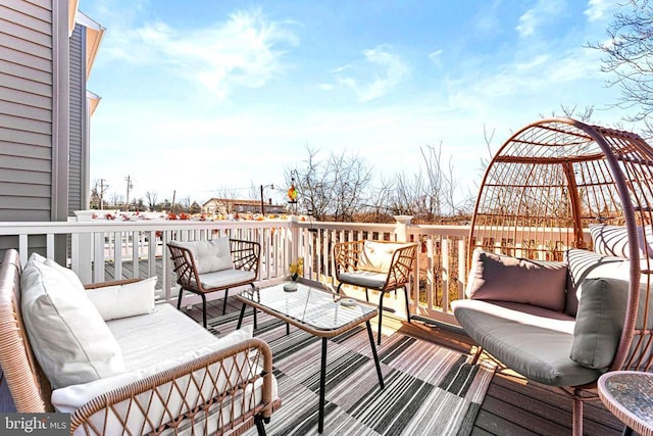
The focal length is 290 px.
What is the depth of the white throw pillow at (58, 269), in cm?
152.8
